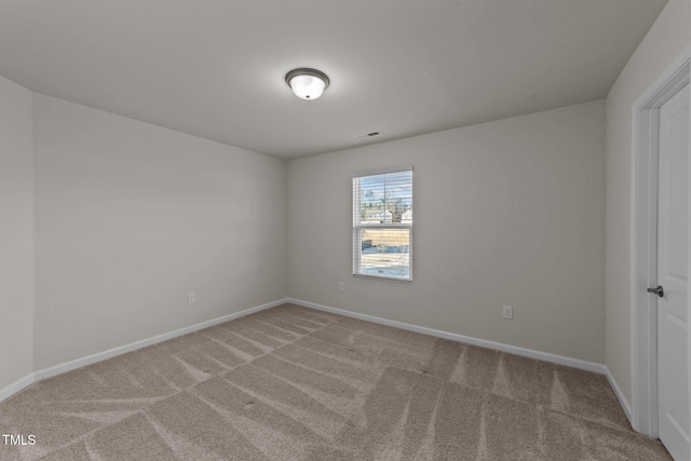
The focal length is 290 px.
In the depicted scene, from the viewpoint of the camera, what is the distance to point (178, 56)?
1.90 meters

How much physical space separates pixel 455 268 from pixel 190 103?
318 cm

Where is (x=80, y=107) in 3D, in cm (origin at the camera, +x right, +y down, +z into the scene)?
(-245, -114, 265)

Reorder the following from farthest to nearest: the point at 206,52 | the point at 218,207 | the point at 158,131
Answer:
the point at 218,207 → the point at 158,131 → the point at 206,52

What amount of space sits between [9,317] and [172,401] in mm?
1457

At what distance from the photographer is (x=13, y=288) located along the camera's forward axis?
2.26m

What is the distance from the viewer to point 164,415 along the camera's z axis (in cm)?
197

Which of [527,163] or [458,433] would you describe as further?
[527,163]

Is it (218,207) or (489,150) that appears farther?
(218,207)

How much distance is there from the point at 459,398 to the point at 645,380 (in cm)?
113

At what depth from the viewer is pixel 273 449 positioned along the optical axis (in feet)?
5.48

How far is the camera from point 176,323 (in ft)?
11.2

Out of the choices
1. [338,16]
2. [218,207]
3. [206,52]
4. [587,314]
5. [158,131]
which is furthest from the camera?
[218,207]

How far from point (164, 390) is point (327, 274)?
2487mm

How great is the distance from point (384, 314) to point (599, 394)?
7.12 feet

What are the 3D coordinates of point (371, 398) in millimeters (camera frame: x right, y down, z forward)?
(200, 1275, 2172)

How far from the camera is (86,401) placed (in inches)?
83.4

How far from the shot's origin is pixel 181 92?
2.41 metres

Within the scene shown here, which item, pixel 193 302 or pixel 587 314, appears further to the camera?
pixel 193 302

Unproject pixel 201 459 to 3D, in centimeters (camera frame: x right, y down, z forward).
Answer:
(-80, 128, 160)

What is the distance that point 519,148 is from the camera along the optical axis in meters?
2.89

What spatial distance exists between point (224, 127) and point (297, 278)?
8.29 ft

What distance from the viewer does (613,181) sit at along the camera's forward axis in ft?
7.48
